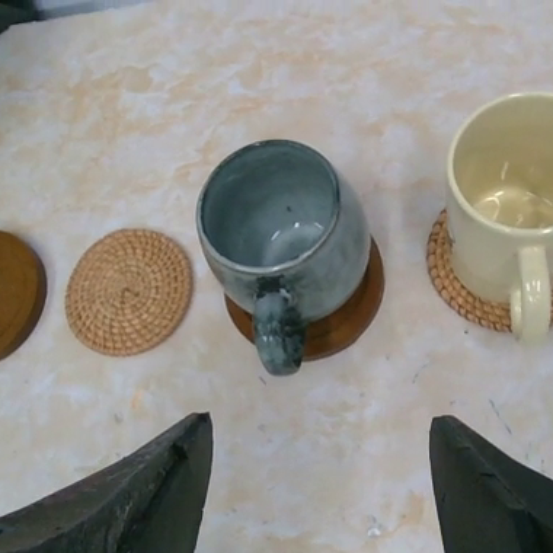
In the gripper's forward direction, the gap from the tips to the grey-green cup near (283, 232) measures 0.211 m.
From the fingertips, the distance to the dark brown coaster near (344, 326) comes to 0.222 m.
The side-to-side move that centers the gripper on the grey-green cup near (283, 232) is 0.029 m to the left.
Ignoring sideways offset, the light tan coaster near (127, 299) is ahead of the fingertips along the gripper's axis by 0.212 m.
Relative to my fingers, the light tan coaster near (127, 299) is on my left.
